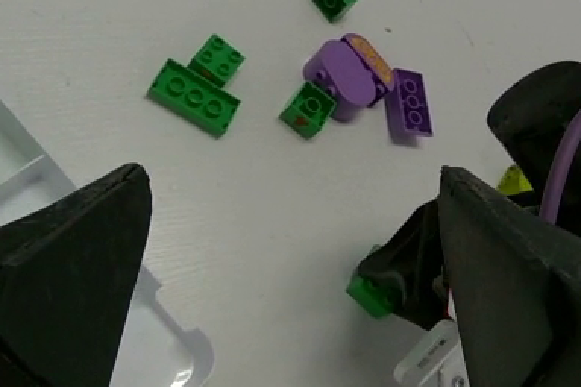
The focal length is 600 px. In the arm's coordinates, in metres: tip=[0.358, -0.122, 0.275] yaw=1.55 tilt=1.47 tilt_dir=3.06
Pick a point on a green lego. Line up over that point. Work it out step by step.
Green lego: pixel (184, 91)
Where the gripper would land: (91, 354)
Gap right in the image ≈ 0.028 m
Gap up in the image ≈ 0.186 m
Image right, in the arm's axes = (cos(yaw), sin(yaw)) = (cos(1.55), sin(1.55)) = (0.021, 1.000)
Image up, in the arm's axes = (-sin(yaw), cos(yaw)) = (-1.000, 0.021)
Move = gap right × image right + gap up × image up = 0.028 × (0.021, 1.000) + 0.186 × (-1.000, 0.021) = (-0.185, 0.032) m
Target = tip + move = (0.358, -0.122) + (-0.185, 0.032) = (0.173, -0.090) m
Distance to move = √((-0.185)² + 0.032²) = 0.188 m
Lined up to begin with (within 0.02 m)? 0.188 ≥ 0.02, so no
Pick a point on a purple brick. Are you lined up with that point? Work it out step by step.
Purple brick: pixel (407, 106)
Where the gripper would land: (91, 354)
Gap right in the image ≈ 0.224 m
Gap up in the image ≈ 0.224 m
Image right, in the arm's axes = (cos(yaw), sin(yaw)) = (cos(1.55), sin(1.55)) = (0.021, 1.000)
Image up, in the arm's axes = (-sin(yaw), cos(yaw)) = (-1.000, 0.021)
Move = gap right × image right + gap up × image up = 0.224 × (0.021, 1.000) + 0.224 × (-1.000, 0.021) = (-0.219, 0.229) m
Target = tip + move = (0.358, -0.122) + (-0.219, 0.229) = (0.139, 0.107) m
Distance to move = √((-0.219)² + 0.229²) = 0.317 m
Lined up (within 0.02 m)? 0.317 ≥ 0.02, so no
